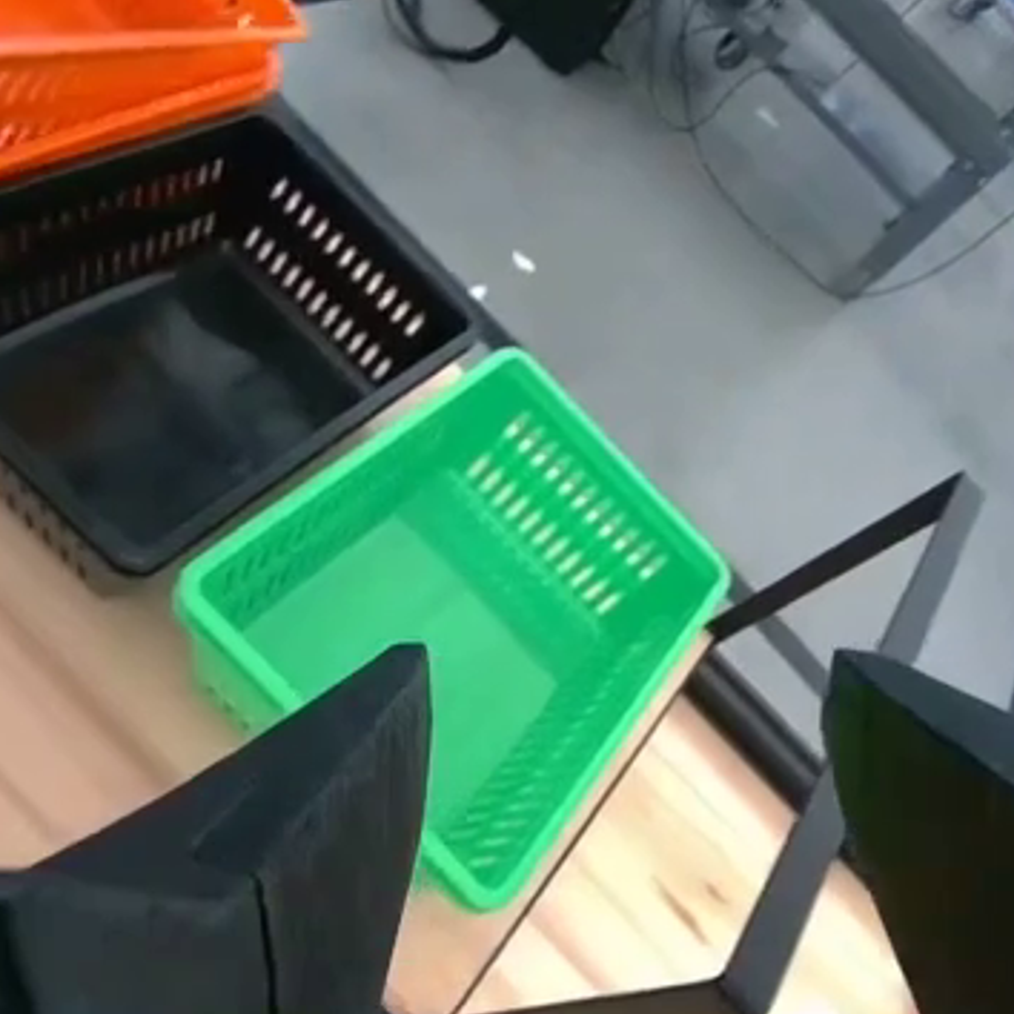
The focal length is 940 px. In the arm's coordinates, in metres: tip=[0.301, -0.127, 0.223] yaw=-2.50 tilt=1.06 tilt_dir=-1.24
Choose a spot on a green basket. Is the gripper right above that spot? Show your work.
Green basket: at (474, 628)
Spot straight below the gripper: (207, 982)
Gap right in the image ≈ 0.062 m
Gap up in the image ≈ 0.118 m
Image right, in the arm's axes = (cos(yaw), sin(yaw)) = (cos(-2.50), sin(-2.50)) = (-0.801, -0.598)
Image up, in the arm's axes = (-sin(yaw), cos(yaw)) = (0.598, -0.801)
Move = gap right × image right + gap up × image up = 0.062 × (-0.801, -0.598) + 0.118 × (0.598, -0.801) = (0.021, -0.132) m
Goal = tip + move = (0.301, -0.127) + (0.021, -0.132) = (0.322, -0.259) m
Length of the move = √(0.021² + (-0.132)²) = 0.134 m
Lined up (within 0.02 m)? 0.134 ≥ 0.02, so no
